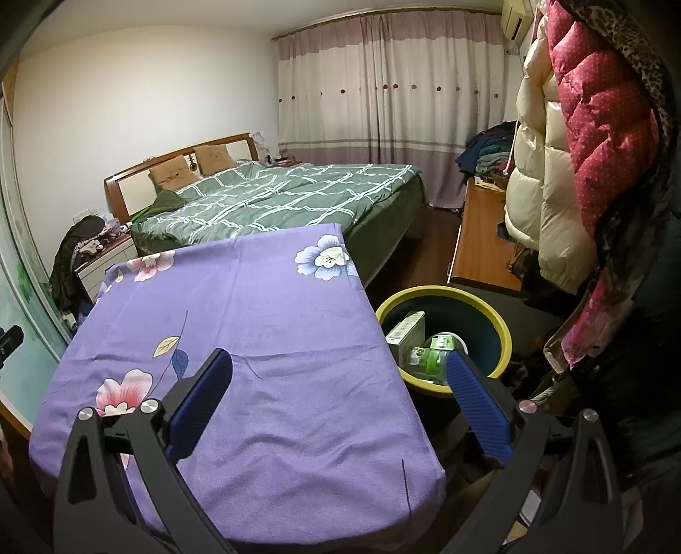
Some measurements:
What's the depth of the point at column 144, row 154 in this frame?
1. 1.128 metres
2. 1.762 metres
2
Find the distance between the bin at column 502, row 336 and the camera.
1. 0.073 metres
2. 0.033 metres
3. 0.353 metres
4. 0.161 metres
3
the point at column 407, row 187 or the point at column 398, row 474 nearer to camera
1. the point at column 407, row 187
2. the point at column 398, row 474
2
